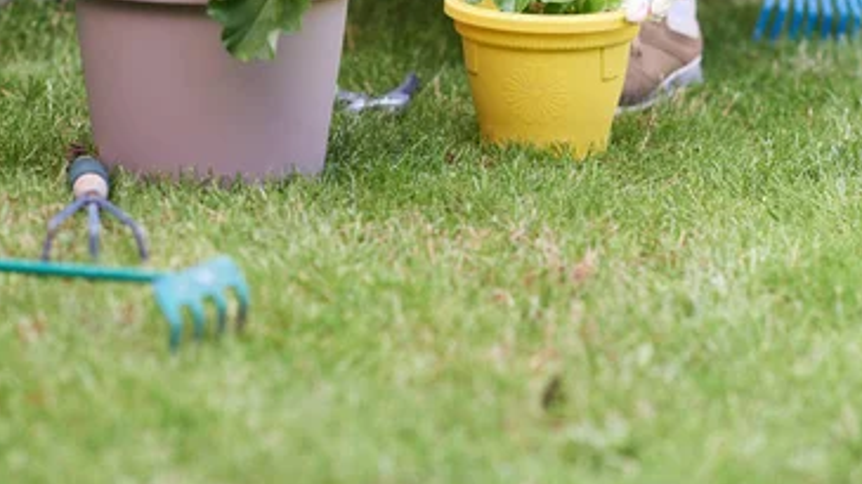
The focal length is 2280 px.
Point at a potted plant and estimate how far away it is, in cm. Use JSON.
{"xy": [544, 24], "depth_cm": 204.7}
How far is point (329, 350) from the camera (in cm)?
170.6
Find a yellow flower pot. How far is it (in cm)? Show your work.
Pixel: (544, 74)
Endpoints: (445, 12), (615, 105)
Span in pixels = sqrt((615 - 445)**2 + (105 - 12)**2) = 194 px
Physical span ~ 17.8 cm
Distance = focal length * physical span / span in pixels = 2280 * 17.8 / 194 = 209.2 cm
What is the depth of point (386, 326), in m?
1.754
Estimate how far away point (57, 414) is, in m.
1.613
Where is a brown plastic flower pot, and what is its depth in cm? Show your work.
Pixel: (190, 62)
Endpoints: (76, 22), (334, 93)
Span in pixels = sqrt((334 - 76)**2 + (93 - 22)**2) = 268 px
Physical span ~ 23.0 cm
Distance = focal length * physical span / span in pixels = 2280 * 23.0 / 268 = 195.7 cm
